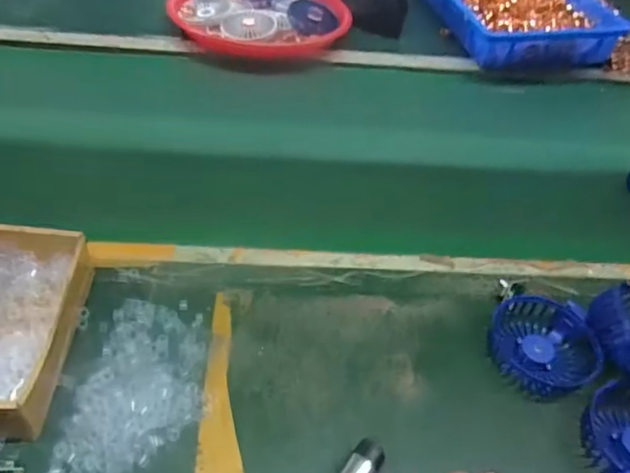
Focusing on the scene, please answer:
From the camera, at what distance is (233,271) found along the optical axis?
1.721 feet

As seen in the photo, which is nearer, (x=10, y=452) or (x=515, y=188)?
(x=10, y=452)

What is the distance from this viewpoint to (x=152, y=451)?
398mm

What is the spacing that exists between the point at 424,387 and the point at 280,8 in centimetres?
66.4

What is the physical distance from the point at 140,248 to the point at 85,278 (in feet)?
0.22

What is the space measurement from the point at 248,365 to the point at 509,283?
0.26 m

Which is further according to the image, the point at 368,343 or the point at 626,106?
the point at 626,106

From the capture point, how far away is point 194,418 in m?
0.42

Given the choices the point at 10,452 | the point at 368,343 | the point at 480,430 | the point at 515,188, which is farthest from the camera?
the point at 515,188

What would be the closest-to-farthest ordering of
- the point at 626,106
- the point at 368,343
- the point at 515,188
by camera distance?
1. the point at 368,343
2. the point at 515,188
3. the point at 626,106

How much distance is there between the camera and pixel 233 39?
2.757 feet

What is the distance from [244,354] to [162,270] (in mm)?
122

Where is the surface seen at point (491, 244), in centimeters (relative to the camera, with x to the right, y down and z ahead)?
(21.9, 1.0, 69.5)

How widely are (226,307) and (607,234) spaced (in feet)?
1.57

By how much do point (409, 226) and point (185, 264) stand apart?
291 mm

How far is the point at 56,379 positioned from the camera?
42.1 centimetres

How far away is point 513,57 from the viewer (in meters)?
0.86

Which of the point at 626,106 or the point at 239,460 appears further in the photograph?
the point at 626,106

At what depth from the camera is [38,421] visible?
39.1 centimetres

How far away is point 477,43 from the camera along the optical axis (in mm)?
853

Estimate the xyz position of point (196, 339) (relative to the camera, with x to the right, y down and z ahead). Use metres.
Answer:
(-0.102, 0.089, 0.468)

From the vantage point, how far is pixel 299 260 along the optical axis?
0.54 meters

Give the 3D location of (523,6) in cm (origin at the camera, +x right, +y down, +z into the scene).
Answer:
(33.9, -37.6, 92.1)
